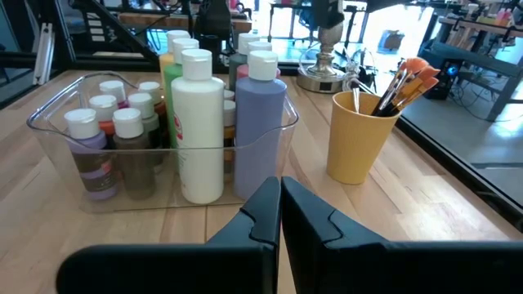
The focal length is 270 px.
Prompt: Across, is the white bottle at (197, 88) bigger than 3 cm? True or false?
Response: True

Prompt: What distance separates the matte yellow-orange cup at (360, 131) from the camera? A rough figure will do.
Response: 30 cm or so.

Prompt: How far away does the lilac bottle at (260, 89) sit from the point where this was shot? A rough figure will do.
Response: Estimated at 24 cm.

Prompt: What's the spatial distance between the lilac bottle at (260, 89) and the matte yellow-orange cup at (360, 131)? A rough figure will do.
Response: Around 13 cm.

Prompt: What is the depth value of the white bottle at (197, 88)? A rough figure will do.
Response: The depth is 23 cm.

